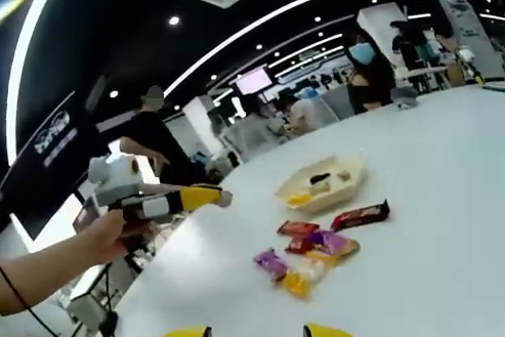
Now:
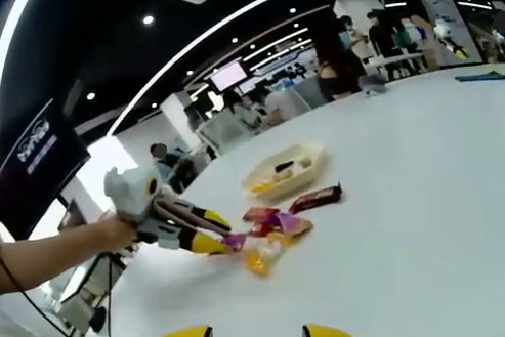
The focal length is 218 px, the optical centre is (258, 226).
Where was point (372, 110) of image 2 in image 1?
[406, 123]
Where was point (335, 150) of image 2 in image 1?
[375, 164]
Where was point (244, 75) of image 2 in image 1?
[269, 82]
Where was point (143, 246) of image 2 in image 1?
[161, 248]
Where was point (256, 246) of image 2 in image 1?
[296, 265]
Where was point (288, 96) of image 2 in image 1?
[315, 105]
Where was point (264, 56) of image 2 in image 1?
[288, 65]
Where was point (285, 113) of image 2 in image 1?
[311, 122]
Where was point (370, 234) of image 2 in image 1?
[422, 259]
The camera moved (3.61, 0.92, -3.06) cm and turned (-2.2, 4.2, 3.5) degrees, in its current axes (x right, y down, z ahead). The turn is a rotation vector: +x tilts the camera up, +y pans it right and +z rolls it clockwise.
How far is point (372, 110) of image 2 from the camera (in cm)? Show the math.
Match in image 1: (406, 123)
Lens distortion: too large to triangulate
Estimated depth ≈ 55.2 cm
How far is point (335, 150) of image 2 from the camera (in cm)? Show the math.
Match in image 1: (375, 164)
Lens distortion: too large to triangulate
Estimated depth ≈ 46.0 cm
